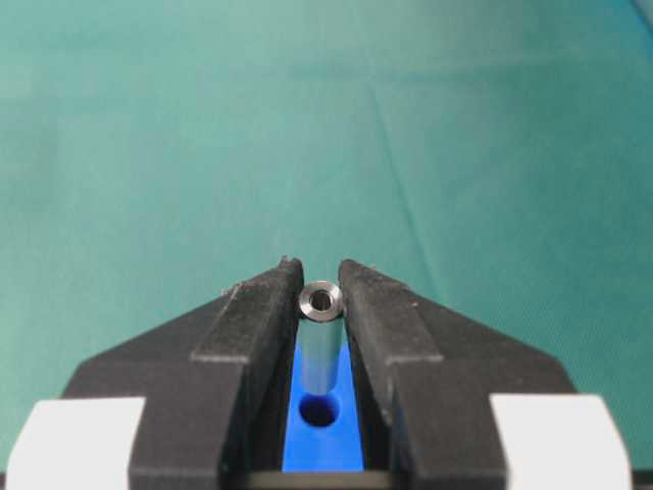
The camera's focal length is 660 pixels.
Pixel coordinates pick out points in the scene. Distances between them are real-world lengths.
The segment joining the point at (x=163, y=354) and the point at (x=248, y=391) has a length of 0.013 meters.
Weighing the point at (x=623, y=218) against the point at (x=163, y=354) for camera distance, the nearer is the point at (x=163, y=354).
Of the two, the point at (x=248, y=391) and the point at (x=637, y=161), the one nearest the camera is the point at (x=248, y=391).
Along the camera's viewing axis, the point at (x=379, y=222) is 0.315 meters out.
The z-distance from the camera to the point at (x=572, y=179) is 0.341 meters.
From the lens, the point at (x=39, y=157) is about 0.315 meters away.
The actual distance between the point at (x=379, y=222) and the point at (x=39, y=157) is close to 0.164 meters.
